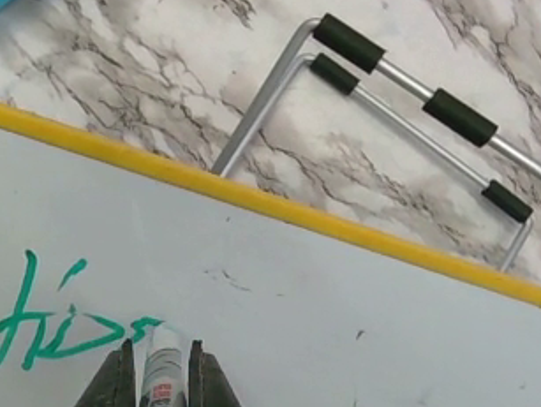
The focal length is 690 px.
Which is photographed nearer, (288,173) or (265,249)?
(265,249)

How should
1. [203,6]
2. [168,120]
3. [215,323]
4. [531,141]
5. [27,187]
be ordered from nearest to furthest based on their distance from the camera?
[27,187] < [215,323] < [168,120] < [203,6] < [531,141]

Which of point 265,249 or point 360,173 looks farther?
point 360,173

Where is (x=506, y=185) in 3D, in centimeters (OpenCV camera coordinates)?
(12.9, -0.9, 39.8)

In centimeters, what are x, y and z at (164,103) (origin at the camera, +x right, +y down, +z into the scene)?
(-5.5, -5.1, 35.8)

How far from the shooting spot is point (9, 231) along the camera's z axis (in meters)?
0.187

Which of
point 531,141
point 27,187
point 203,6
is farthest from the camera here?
point 531,141

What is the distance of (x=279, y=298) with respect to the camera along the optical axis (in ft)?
0.688

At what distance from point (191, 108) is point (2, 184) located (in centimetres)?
18.6

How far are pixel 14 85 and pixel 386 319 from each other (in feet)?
0.734

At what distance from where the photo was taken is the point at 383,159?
0.383 meters

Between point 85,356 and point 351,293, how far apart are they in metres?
0.084

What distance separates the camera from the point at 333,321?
21.6 centimetres

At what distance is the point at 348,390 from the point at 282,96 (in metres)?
0.192

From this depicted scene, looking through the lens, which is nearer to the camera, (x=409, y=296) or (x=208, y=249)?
(x=208, y=249)

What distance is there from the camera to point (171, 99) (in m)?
0.360

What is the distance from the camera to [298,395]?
22.2cm

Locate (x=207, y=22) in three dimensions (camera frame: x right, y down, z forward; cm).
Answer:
(-3.4, -9.6, 37.7)

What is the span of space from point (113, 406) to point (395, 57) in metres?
0.326

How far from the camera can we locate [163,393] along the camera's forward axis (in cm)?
13.6

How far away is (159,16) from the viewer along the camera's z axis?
1.216ft

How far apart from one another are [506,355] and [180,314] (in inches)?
4.39

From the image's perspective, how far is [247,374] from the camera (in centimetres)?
21.6
